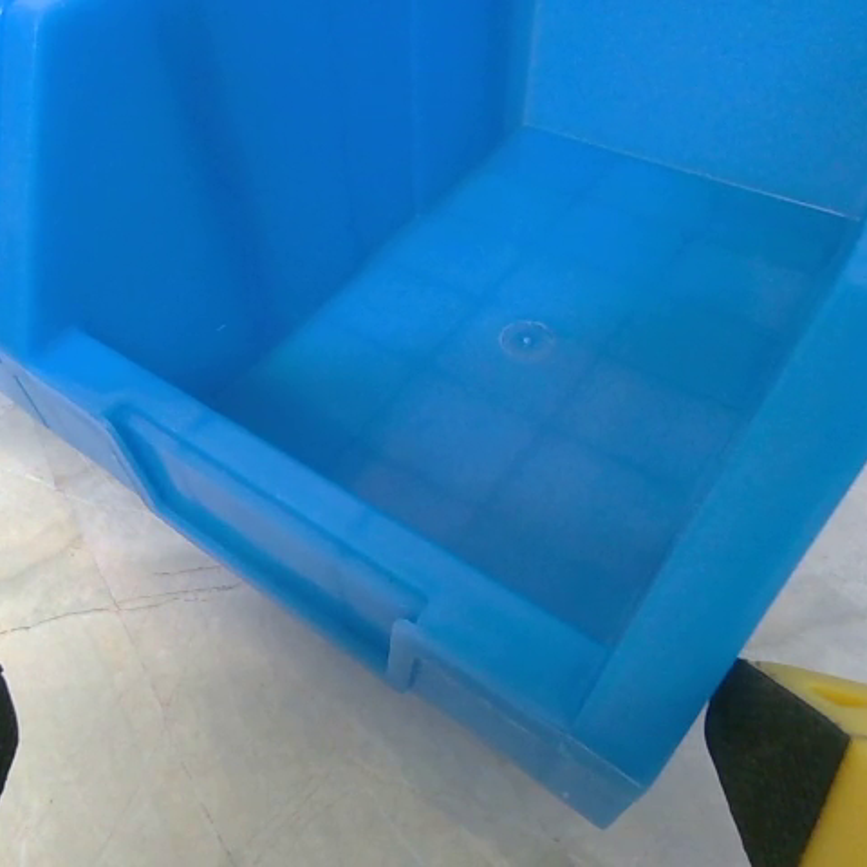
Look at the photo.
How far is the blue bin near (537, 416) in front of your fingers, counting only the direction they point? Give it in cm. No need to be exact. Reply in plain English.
Looking down the gripper's axis, the fingertips are behind the blue bin near (537, 416) by 11 cm.
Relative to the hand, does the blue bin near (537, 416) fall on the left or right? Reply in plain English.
Relative to the end effector, the blue bin near (537, 416) falls on the right.
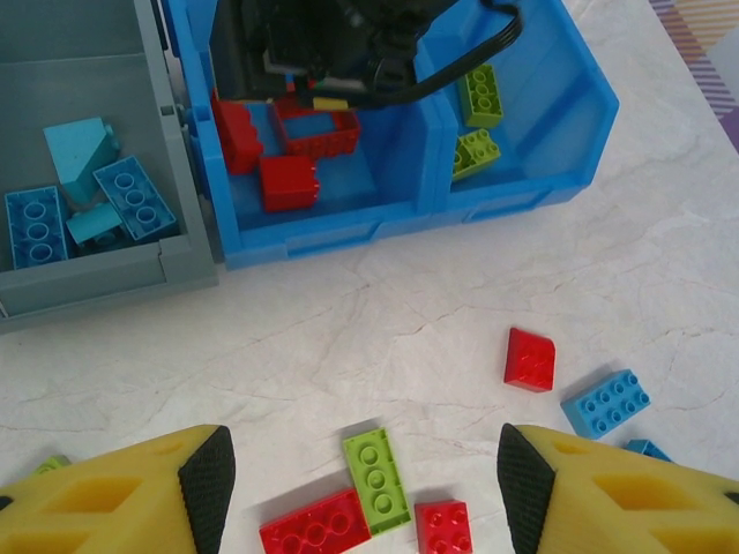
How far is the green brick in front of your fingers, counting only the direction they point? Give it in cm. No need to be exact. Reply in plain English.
Looking down the gripper's axis, the fingertips are behind the green brick by 14 cm.
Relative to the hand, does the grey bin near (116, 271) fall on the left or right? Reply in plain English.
Relative to the end effector, the grey bin near (116, 271) falls on the left.
